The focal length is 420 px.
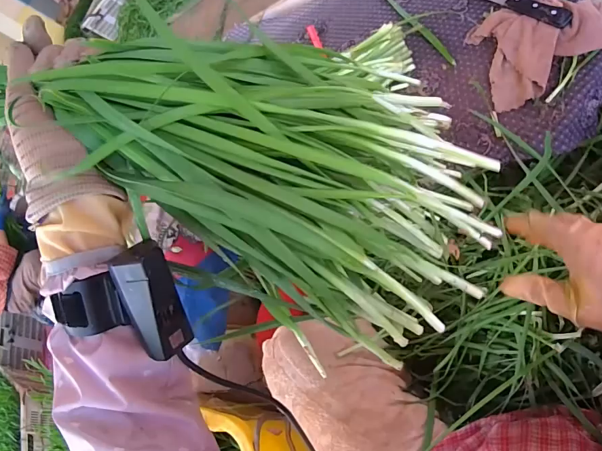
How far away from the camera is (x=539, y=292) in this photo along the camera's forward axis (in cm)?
28.2

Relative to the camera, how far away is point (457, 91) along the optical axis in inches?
19.24

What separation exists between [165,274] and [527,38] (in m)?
0.49

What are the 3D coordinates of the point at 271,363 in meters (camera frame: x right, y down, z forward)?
(-0.038, 0.162, 0.475)

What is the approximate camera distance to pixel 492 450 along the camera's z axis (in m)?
0.30

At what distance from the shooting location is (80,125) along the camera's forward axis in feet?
0.73

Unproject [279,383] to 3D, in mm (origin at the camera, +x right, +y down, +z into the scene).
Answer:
(-28, 182, 460)

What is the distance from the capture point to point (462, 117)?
47.6cm

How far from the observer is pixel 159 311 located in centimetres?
22.7

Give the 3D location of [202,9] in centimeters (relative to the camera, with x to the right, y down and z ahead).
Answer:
(-57.8, -117.8, 203.5)

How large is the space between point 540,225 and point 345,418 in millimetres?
289

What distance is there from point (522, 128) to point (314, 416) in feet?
1.34

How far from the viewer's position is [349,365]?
17.97 inches

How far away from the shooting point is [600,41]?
38.5 cm

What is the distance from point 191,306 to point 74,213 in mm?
534

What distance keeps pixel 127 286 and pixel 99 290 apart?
0.094ft

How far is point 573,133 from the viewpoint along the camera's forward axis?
1.334 ft
